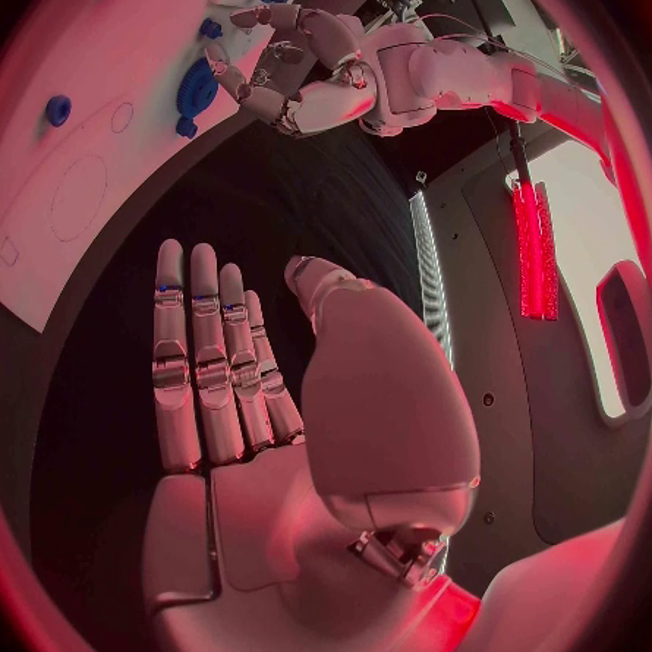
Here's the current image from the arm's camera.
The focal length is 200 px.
Find the real distance, not the image one, between pixel [447, 339] and pixel [406, 182]. Round it.
Answer: roughly 2.0m
Find the real distance, not the image one, between pixel [176, 157] and pixel [468, 178]. Round it.
Answer: roughly 3.0m
Find the real distance, not the image one, between pixel [425, 199] and pixel [412, 202]. Round it.
Answer: roughly 0.2m
